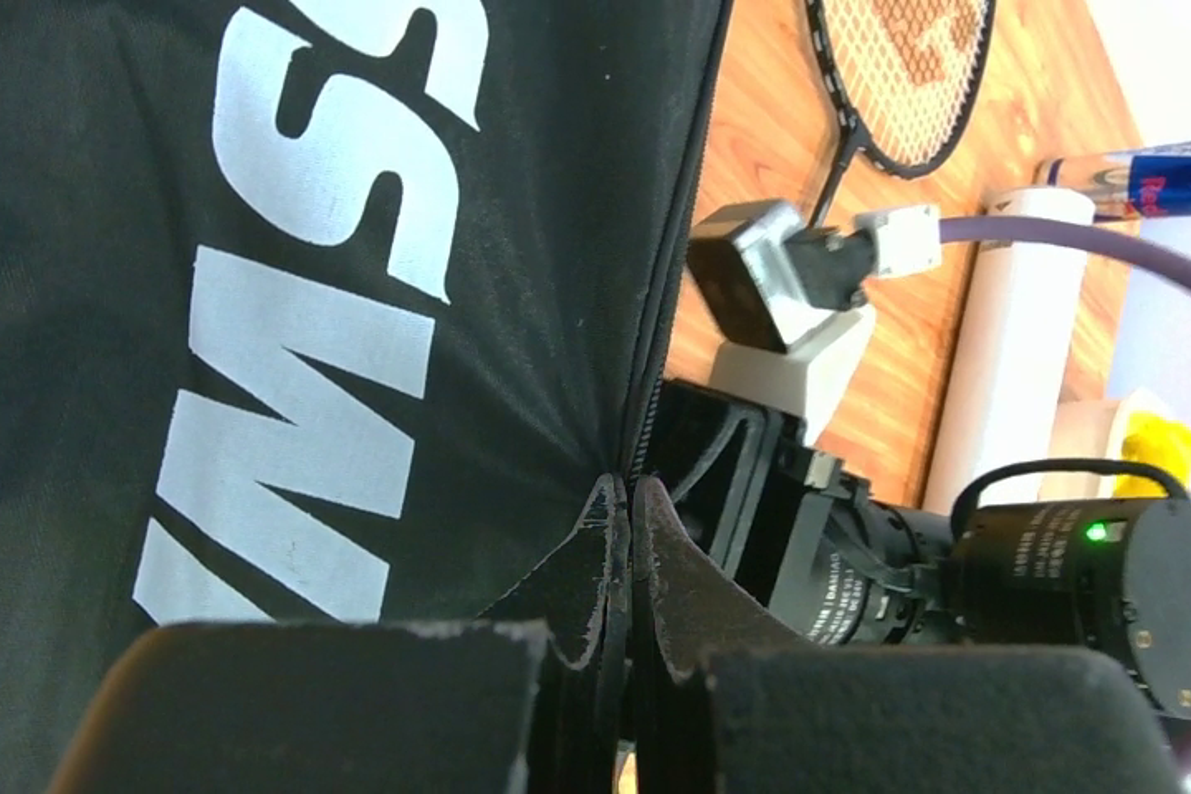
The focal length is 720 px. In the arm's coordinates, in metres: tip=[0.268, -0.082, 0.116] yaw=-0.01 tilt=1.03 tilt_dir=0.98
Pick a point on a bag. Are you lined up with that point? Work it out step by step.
Bag: at (310, 215)
Where the gripper would land, going straight down: (476, 451)
Offset right in the image ~ -0.035 m
Offset up in the image ~ 0.062 m
Image right, in the arm's axes = (cos(yaw), sin(yaw)) = (cos(-0.01), sin(-0.01)) = (1.000, -0.010)
Image up, in the arm's axes = (-sin(yaw), cos(yaw)) = (0.010, 1.000)
Move = offset right * image right + offset up * image up = -0.035 * (1.000, -0.010) + 0.062 * (0.010, 1.000) = (-0.034, 0.062) m
Goal = tip + move = (0.268, -0.082) + (-0.034, 0.062) = (0.234, -0.020) m
Distance to move = sqrt((-0.034)**2 + 0.062**2) = 0.071 m
Lined up (within 0.02 m)? 0.071 >= 0.02, so no
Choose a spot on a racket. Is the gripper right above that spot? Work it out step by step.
Racket: at (899, 48)
Where the gripper would land, going straight down: (476, 451)
Offset right in the image ~ 0.288 m
Offset up in the image ~ 0.195 m
Image right, in the arm's axes = (cos(yaw), sin(yaw)) = (cos(-0.01), sin(-0.01)) = (1.000, -0.010)
Image up, in the arm's axes = (-sin(yaw), cos(yaw)) = (0.010, 1.000)
Move = offset right * image right + offset up * image up = 0.288 * (1.000, -0.010) + 0.195 * (0.010, 1.000) = (0.290, 0.192) m
Goal = tip + move = (0.268, -0.082) + (0.290, 0.192) = (0.558, 0.110) m
Distance to move = sqrt(0.290**2 + 0.192**2) = 0.348 m
Lined up (within 0.02 m)? 0.348 >= 0.02, so no
